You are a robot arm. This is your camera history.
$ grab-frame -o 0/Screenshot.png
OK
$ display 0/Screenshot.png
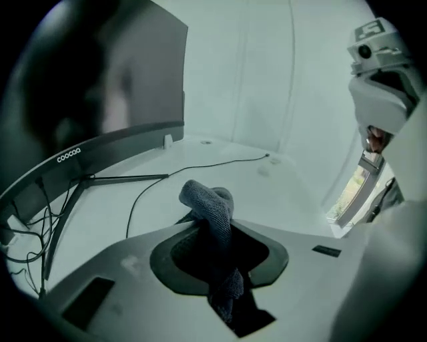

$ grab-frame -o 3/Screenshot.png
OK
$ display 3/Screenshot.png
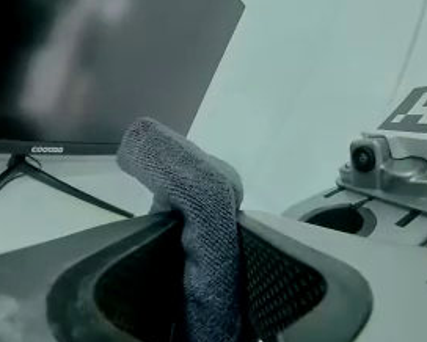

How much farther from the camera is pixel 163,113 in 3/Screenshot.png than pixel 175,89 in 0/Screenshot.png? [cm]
19.0cm

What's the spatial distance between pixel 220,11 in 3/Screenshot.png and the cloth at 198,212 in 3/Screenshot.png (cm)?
42.2cm

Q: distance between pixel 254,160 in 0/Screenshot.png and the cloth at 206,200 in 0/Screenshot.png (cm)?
33.7cm

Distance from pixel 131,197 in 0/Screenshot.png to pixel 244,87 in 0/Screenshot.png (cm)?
68.2cm

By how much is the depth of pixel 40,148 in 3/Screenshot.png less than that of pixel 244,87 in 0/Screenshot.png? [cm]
19.3cm

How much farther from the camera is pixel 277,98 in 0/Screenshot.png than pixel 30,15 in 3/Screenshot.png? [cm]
26.0cm

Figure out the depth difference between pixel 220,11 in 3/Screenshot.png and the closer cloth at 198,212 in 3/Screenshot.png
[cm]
28.2cm

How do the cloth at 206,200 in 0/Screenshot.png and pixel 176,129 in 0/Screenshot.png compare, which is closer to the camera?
the cloth at 206,200 in 0/Screenshot.png

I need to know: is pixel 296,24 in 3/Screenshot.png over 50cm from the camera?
yes

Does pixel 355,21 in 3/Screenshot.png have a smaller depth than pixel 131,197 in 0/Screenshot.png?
no

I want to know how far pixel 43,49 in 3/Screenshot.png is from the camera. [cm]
19.4cm

